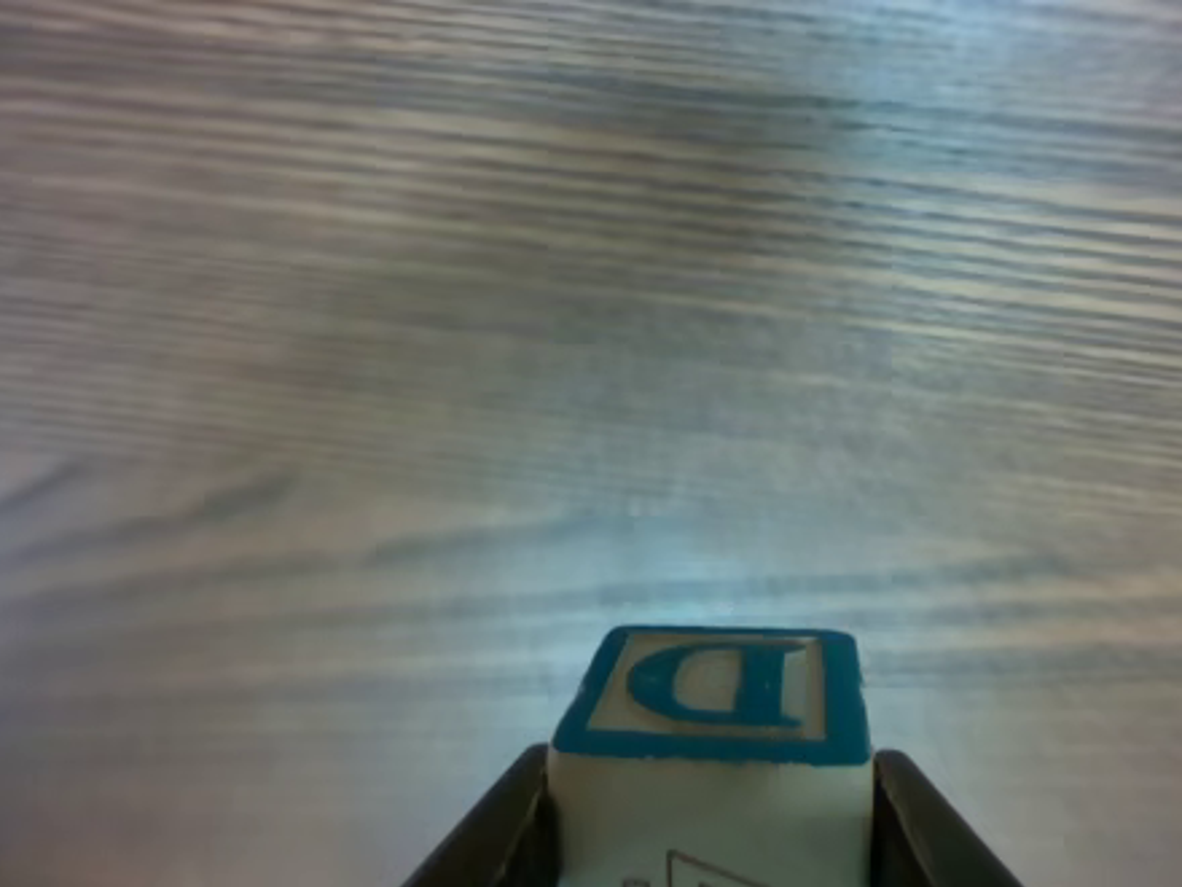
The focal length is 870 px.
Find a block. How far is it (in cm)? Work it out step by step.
Pixel: (710, 783)
Opposite edges: (554, 796), (871, 796)
Size in the image = 871 - 554 = 317 px
Real size ≈ 2.9 cm
Distance = focal length × real size / size in the image = 870 × 2.9 / 317 = 8.0 cm
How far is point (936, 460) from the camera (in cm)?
19.3
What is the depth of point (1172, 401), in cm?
18.6
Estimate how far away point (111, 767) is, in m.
0.236
